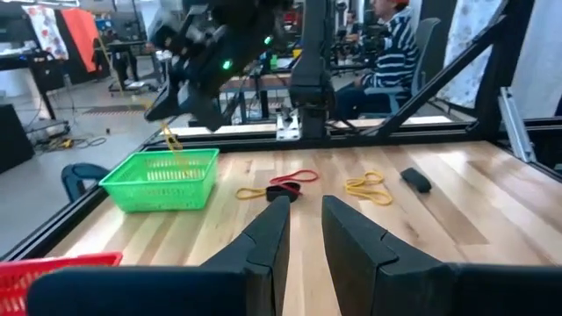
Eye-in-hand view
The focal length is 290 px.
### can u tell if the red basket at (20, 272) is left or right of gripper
left

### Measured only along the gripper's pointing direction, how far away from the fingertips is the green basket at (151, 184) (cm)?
approximately 26.3 cm

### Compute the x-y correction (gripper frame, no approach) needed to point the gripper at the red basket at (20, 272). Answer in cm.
left by 25.2 cm; down by 13.0 cm

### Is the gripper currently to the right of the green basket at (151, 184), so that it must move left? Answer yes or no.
yes

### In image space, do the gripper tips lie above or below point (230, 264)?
above

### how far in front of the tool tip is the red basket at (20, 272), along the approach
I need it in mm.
approximately 111 mm

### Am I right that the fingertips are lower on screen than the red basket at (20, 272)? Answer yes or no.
no

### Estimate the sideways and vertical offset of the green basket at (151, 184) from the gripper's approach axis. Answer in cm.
left by 19.5 cm; down by 11.2 cm

